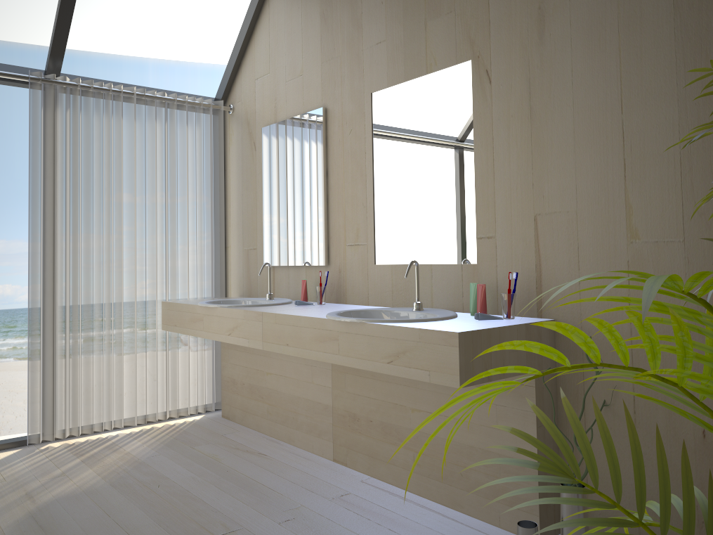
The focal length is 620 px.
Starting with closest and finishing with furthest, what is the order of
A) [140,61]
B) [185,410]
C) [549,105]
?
[549,105] < [185,410] < [140,61]

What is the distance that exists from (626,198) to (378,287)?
4.32ft

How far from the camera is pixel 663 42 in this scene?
6.45 ft

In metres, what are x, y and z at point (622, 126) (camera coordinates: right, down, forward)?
(0.90, -0.48, 2.08)

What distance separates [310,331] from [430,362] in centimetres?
69

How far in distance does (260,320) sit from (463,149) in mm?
1212

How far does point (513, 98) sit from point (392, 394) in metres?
1.37

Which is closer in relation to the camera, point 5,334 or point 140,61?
point 5,334

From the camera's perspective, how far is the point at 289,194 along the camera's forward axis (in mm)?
3642

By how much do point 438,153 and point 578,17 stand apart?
0.81 metres

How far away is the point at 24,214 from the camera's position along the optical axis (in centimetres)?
1253

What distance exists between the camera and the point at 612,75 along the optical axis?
2.10 metres

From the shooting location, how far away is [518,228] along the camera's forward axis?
243 cm

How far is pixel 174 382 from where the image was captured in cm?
400

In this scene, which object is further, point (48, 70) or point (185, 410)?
point (185, 410)

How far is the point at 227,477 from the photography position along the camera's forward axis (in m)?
2.99

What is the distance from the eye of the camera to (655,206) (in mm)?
2011

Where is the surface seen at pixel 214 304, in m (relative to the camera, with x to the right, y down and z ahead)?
(-0.82, 0.21, 3.62)

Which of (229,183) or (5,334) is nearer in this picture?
(229,183)

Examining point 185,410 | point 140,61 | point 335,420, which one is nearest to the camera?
point 335,420

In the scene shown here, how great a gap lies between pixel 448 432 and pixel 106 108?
2751mm

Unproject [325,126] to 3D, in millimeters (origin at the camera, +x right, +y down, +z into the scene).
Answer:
(-170, -773, 3384)

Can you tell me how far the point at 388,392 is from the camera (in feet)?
9.33
